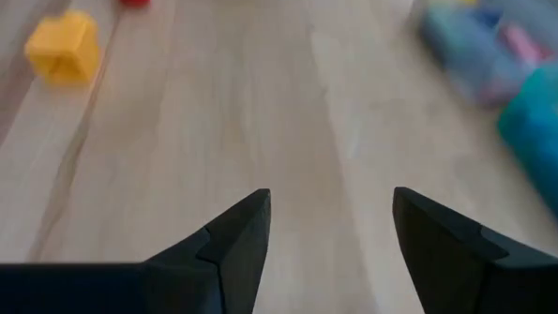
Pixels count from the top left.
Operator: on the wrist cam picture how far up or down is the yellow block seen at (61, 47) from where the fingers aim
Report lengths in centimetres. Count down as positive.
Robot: -4.8
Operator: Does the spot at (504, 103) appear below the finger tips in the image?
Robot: no
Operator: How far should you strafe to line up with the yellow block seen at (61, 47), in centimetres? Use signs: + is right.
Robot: -18.2
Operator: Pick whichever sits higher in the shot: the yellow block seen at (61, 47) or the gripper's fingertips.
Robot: the yellow block seen at (61, 47)
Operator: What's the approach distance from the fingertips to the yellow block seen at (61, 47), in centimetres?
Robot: 13.0
